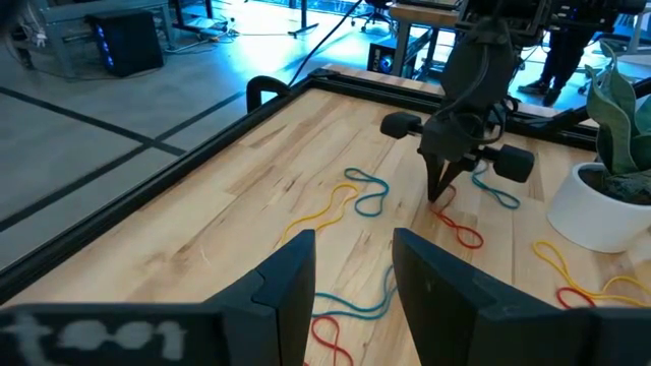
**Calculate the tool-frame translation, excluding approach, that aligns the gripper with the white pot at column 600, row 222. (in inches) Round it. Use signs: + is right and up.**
+12, -5

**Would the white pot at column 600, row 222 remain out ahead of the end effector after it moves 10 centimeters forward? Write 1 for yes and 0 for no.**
1

